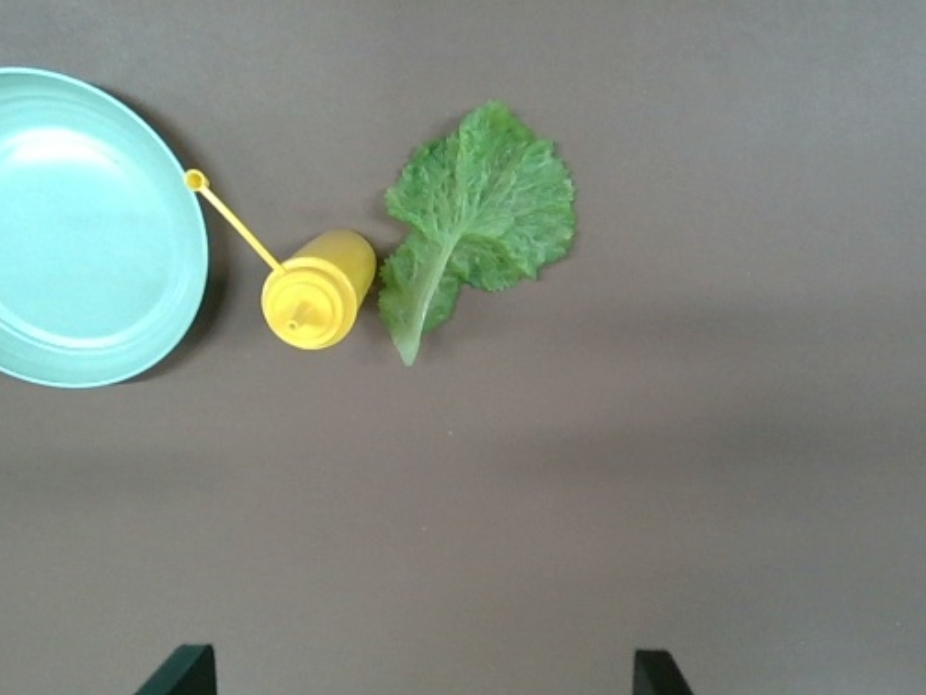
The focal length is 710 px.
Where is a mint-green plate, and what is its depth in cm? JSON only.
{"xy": [43, 227], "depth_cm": 46.6}
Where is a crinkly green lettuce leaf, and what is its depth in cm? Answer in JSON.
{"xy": [478, 212], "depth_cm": 46.2}
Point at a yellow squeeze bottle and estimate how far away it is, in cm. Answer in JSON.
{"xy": [318, 293], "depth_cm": 34.5}
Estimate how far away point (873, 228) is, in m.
0.499
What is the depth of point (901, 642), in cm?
62.3
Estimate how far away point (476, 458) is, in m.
0.543
